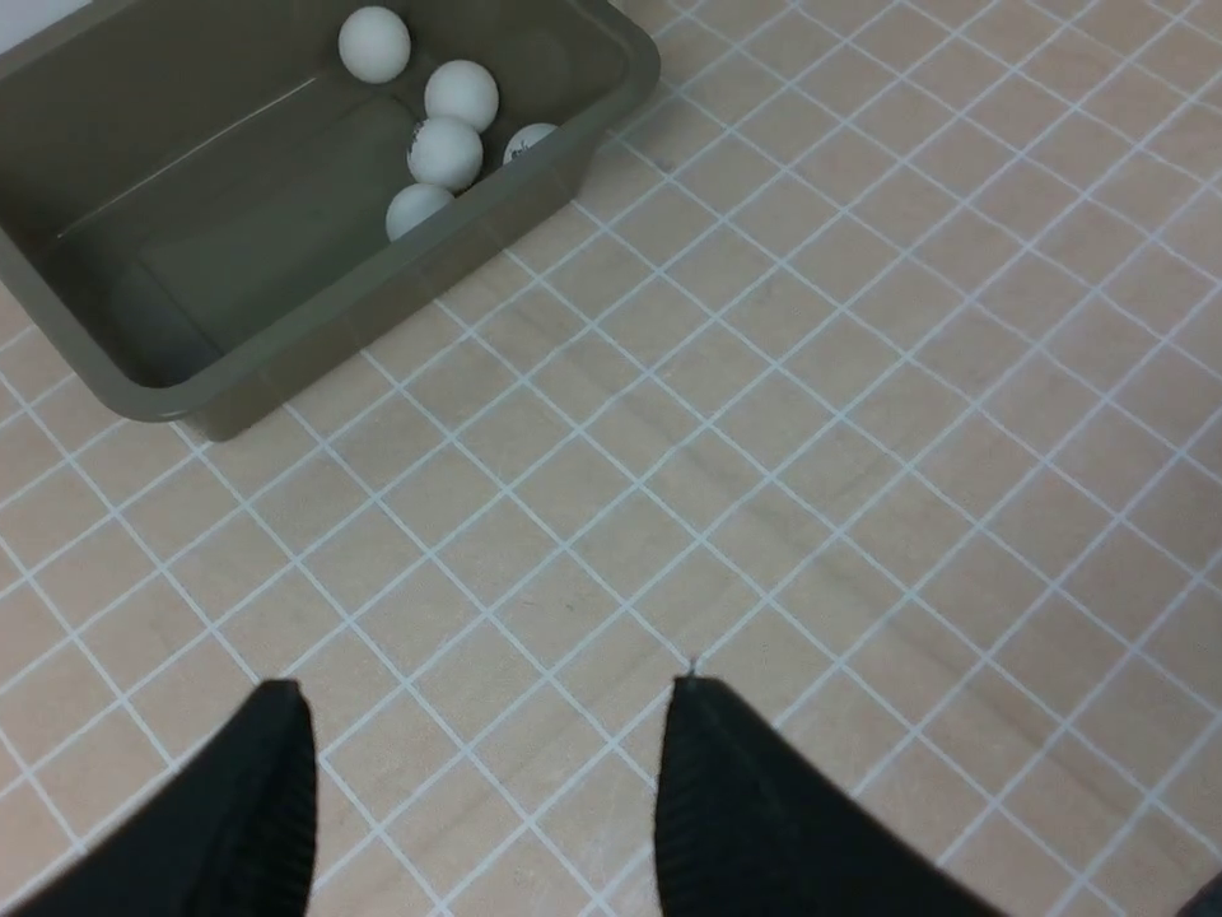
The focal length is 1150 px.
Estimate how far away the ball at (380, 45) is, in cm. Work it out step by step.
Real size ≈ 4.0 cm
Edge pixels: (339, 45), (410, 45)
Size in the image = 410 − 339 = 71 px
Depth = focal length × real size ÷ size in the image = 1150 × 4.0 ÷ 71 = 64.8 cm
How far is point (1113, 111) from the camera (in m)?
0.626
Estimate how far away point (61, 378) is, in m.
0.580
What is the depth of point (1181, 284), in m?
0.572
